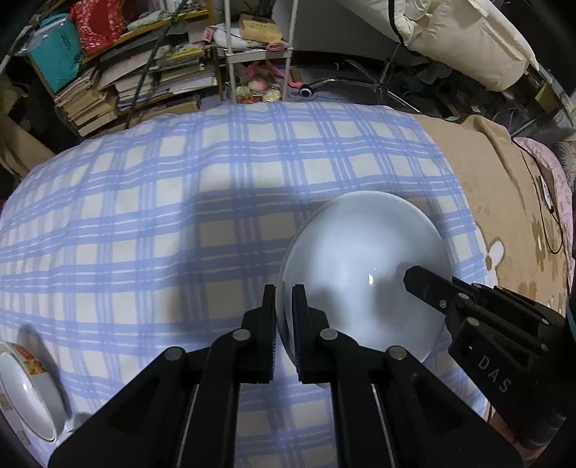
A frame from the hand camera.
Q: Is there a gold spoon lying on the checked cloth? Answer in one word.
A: No
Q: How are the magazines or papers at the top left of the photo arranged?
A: Stacked in piles
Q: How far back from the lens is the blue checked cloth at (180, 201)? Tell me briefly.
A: Depth: 188 millimeters.
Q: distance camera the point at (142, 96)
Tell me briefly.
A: Somewhere near 609 millimeters.
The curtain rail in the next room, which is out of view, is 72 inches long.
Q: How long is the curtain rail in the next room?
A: The curtain rail is 72 inches long.
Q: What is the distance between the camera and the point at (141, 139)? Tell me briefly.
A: Depth: 212 millimeters.
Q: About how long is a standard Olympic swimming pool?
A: 50 metres
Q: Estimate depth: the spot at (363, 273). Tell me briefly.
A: 152 millimeters.
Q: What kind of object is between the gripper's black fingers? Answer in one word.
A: Bowl
